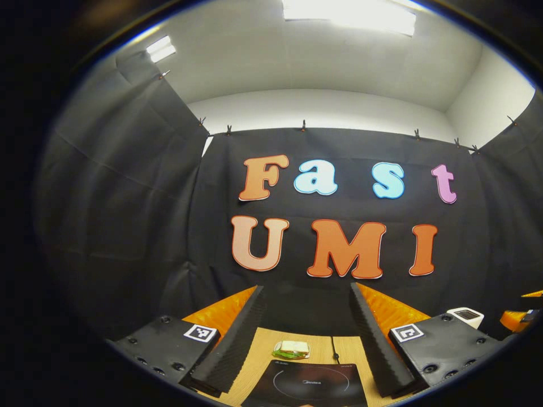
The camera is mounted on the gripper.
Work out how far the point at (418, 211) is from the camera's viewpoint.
It's roughly 0.662 m from the lens.
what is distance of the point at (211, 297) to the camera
I'd estimate 0.876 m.
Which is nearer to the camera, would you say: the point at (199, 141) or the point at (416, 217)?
The closer one is the point at (416, 217).
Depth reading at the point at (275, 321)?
0.744 m.
